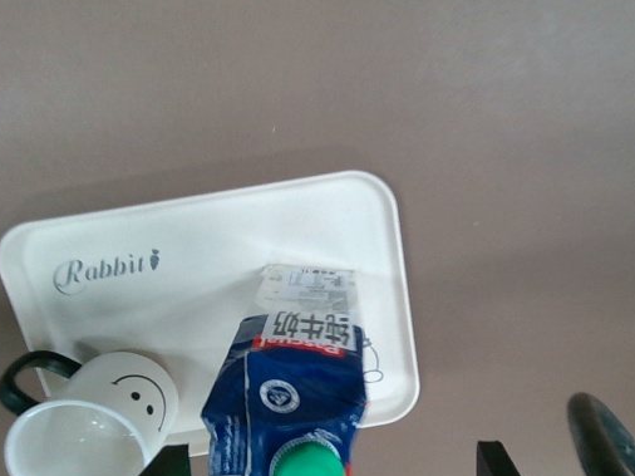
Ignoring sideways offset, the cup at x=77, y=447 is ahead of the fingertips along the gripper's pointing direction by 204 mm.
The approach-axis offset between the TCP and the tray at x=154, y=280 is 228 mm.
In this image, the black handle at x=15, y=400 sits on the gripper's left.
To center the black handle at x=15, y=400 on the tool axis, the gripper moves 228 mm left and 47 mm down.
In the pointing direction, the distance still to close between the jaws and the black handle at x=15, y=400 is 165 mm.
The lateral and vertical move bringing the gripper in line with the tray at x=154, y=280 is 155 mm left and 28 mm up.
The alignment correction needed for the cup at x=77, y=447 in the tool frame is 212 mm left and 100 mm down.
